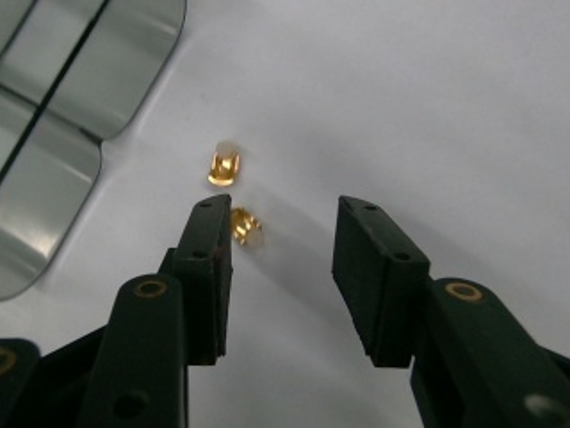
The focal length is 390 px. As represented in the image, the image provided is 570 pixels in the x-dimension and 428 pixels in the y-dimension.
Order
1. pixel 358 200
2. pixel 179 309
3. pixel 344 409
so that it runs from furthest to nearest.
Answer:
pixel 344 409, pixel 358 200, pixel 179 309

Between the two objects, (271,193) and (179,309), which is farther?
(271,193)

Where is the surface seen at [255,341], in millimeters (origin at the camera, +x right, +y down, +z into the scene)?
(-10, 43, 130)

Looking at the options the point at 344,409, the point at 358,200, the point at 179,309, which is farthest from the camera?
the point at 344,409

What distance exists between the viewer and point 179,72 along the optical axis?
0.14 m

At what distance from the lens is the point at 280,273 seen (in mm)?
133

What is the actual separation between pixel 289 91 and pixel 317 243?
55mm

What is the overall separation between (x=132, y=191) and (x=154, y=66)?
0.05 m

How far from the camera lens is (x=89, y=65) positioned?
0.459 ft

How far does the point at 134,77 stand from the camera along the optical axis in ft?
0.46

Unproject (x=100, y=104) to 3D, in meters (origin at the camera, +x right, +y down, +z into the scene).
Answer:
(-0.069, -0.041, 0.138)

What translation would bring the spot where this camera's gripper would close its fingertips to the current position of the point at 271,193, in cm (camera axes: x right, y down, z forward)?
(-0.4, -1.4, 2.3)

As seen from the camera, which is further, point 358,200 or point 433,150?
point 433,150

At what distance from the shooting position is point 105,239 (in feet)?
0.44

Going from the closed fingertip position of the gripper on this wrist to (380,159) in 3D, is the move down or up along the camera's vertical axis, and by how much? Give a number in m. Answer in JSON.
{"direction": "up", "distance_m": 0.025}

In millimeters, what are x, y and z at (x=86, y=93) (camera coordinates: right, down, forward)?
(-74, -45, 139)

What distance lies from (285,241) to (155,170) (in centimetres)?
5.3

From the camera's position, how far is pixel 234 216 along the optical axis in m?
0.13

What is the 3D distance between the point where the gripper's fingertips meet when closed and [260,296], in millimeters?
30

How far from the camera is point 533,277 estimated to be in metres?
0.13

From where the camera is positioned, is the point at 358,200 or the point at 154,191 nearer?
the point at 358,200

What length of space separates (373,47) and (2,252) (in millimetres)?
154

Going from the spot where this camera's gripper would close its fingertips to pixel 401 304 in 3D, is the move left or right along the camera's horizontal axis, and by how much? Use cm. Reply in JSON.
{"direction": "right", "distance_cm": 2.3}

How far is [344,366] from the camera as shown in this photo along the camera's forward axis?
129 millimetres

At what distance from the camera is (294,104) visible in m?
0.14

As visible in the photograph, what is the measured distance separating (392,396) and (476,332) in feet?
0.26

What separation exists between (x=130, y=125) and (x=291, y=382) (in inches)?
4.19
